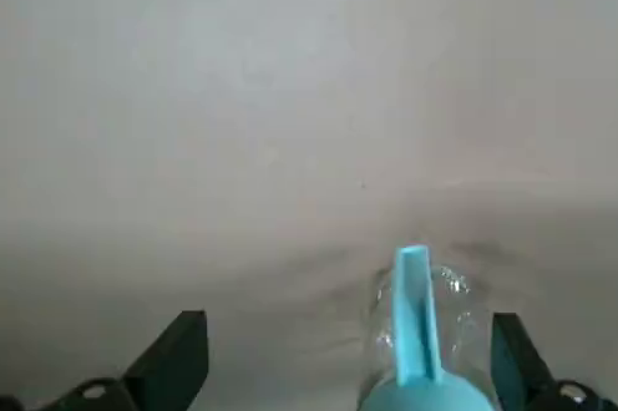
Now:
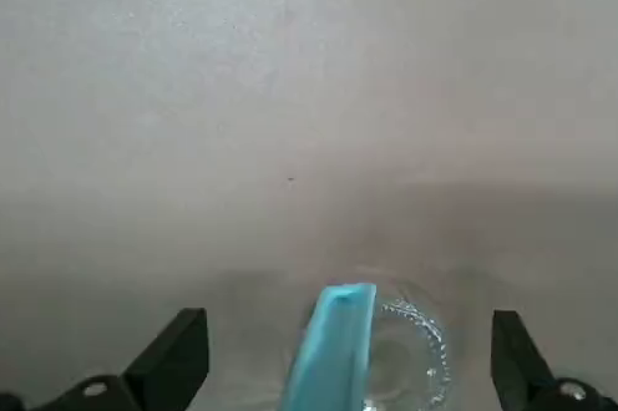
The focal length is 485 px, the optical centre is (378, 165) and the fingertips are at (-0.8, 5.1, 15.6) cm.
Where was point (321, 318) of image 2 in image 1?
[394, 267]
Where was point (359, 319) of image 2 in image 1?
[422, 270]
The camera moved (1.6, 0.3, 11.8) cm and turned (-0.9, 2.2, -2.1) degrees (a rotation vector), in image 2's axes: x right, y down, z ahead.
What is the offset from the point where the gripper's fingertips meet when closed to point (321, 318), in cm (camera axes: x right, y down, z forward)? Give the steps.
Same point in image 1: (394, 267)
Lens distortion: small
Without the rotation = (394, 267) rotated by (0.9, -2.2, 2.1) degrees = (372, 259)
Parallax in y = 259 - 318 = -59 px
Pixels from centre = 259 - 165 = 94 px
Depth = (focal length × move down - pixels from centre × move ahead) / parallax = (485 × 0.3 - 94 × 11.8) / (-59) = (145.5 - 1109.2) / (-59) = -963.7 / (-59) = 16.3 cm
Right of the camera = (x - centre x) × depth / focal length = (321 - 378) × 16.3 / 485 = -1.9 cm
Down from the camera = (y - centre y) × depth / focal length = (318 - 165) × 16.3 / 485 = 5.1 cm
From the fingertips = (right, down, depth) - fingertips = (-1.9, 5.1, 16.3) - (-0.8, 5.1, 15.6) = (-1.1, 0.0, 0.7) cm
Is that point where the fingertips would close? maybe
